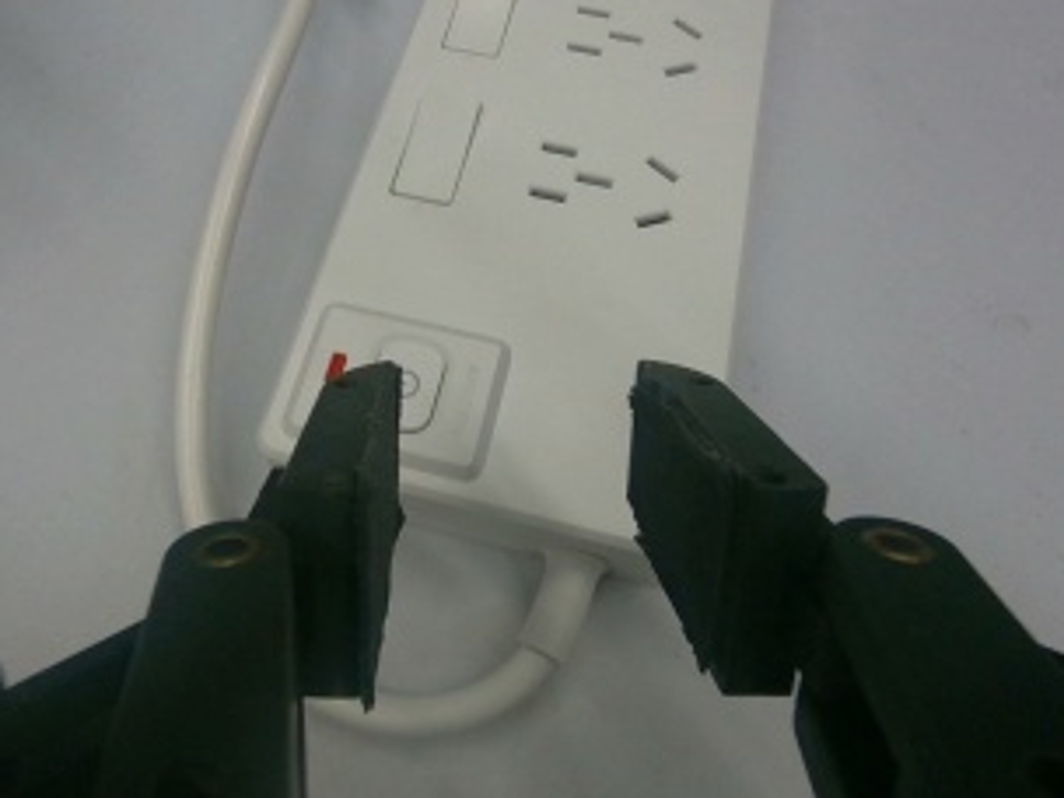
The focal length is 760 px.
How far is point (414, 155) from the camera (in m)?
0.168
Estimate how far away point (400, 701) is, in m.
0.139
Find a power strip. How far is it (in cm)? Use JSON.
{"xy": [530, 264], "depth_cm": 15.7}
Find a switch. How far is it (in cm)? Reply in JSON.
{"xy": [421, 365], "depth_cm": 14.6}
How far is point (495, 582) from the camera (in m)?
0.155
